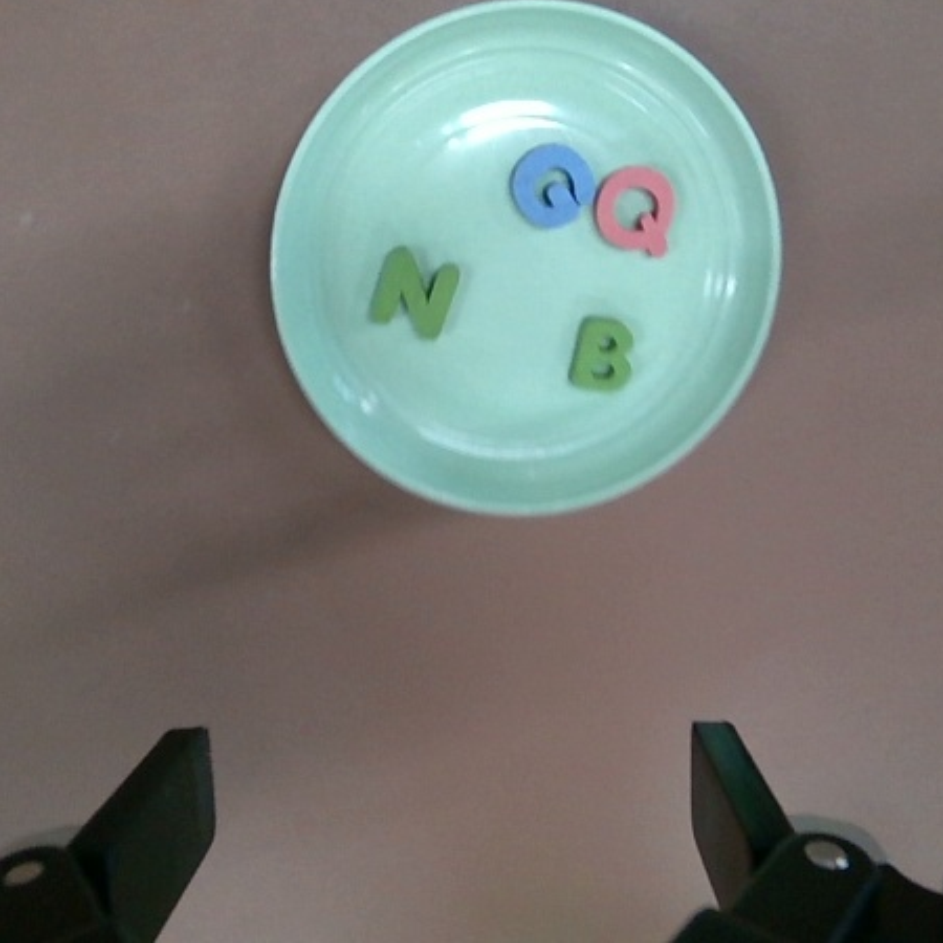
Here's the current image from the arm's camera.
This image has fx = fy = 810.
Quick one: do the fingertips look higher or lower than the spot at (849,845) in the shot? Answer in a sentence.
In the shot, the fingertips appear higher than the spot at (849,845).
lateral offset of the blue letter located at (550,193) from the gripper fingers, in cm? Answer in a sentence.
The off-center distance of the blue letter located at (550,193) from the gripper centerline is 3.0 centimeters to the right.
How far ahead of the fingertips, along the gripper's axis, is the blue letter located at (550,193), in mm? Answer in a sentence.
In the gripper's forward direction, the gap from the tips to the blue letter located at (550,193) measures 171 millimeters.
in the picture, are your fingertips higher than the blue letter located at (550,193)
No.
